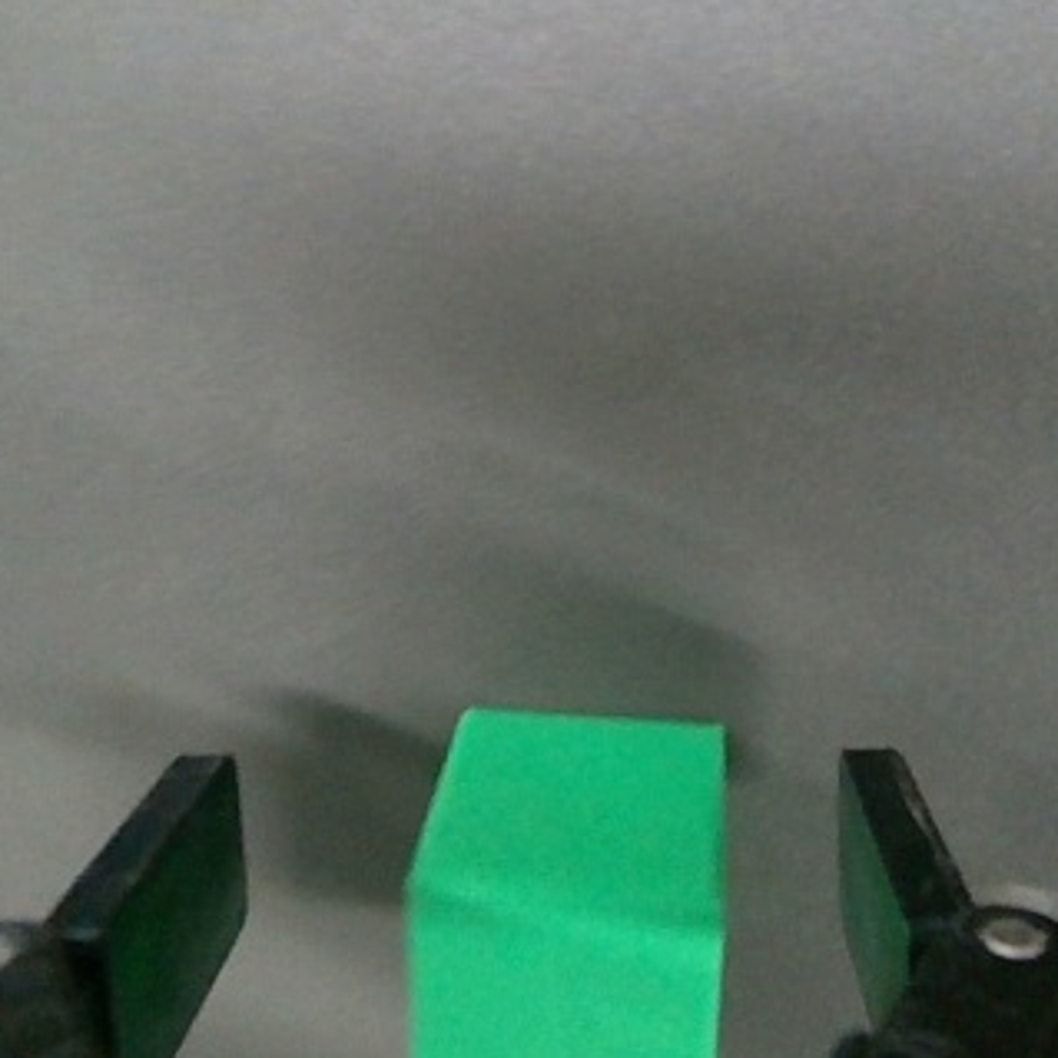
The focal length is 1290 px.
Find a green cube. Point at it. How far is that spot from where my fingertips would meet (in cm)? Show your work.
Where the fingertips would meet: at (543, 858), depth: about 16.4 cm
Green cube: at (572, 917), depth: about 13.3 cm
Ahead = object depth - fingertip depth = 13.3 - 16.4 = -3.1 cm
Right of the fingertips: about 0.5 cm
Down from the fingertips: about -0.6 cm
Total distance = sqrt(ahead^2 + right^2 + down^2) = sqrt((-3.1)^2 + 0.5^2 + (-0.6)^2) = 3.2 cm
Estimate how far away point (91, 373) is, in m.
0.156
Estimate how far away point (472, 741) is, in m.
0.159
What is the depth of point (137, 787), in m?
0.173
